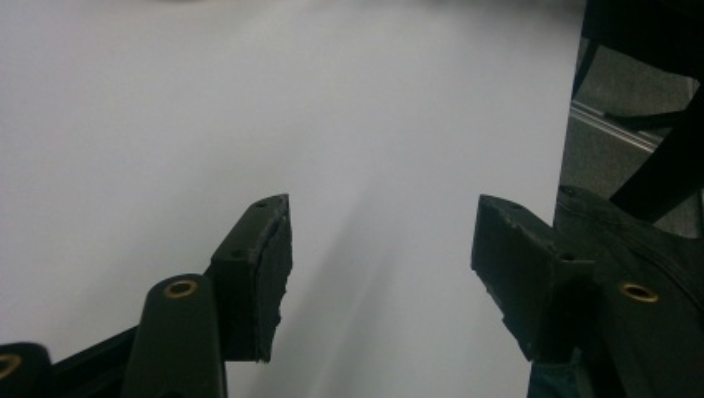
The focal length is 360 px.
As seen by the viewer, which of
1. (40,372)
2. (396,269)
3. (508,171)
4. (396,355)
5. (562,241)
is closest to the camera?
(40,372)

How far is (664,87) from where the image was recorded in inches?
54.48

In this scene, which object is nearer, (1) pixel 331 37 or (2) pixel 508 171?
(2) pixel 508 171

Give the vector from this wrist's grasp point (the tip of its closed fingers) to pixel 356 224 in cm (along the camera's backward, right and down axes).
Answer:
(-8.6, -0.7, 0.7)

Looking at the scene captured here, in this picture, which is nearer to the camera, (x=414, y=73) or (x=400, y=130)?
(x=400, y=130)

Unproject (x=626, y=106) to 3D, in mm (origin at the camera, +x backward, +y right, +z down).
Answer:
(-1284, 986, -333)

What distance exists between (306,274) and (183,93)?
0.139 m

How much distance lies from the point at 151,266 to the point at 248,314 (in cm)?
12.4

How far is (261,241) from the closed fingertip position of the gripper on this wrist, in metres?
0.046

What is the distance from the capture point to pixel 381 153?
226mm

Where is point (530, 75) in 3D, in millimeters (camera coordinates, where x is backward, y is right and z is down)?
(-290, 144, -100)

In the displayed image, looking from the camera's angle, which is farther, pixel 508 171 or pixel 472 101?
pixel 472 101

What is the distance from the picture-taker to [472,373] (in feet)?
0.558

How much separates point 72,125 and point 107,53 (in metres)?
0.059

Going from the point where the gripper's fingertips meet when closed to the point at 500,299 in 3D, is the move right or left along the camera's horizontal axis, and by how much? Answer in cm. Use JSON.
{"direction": "right", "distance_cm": 2.7}

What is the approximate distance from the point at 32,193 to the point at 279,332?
0.141m

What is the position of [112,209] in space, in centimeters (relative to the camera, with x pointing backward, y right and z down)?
(-18.0, -12.1, 0.5)

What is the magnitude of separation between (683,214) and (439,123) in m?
1.269

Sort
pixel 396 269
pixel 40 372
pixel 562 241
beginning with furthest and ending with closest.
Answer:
pixel 396 269 > pixel 562 241 > pixel 40 372

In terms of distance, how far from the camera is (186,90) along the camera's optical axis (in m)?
0.225

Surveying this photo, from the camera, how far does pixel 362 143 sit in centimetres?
22.8

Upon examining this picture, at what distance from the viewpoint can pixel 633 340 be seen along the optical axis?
0.175 feet

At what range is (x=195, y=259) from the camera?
17.5 cm

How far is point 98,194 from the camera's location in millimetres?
183

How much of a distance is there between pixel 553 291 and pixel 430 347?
0.381 ft

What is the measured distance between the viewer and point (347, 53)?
0.266 meters

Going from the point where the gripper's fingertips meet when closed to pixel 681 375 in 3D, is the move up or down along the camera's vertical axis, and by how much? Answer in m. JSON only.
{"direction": "down", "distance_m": 0.016}
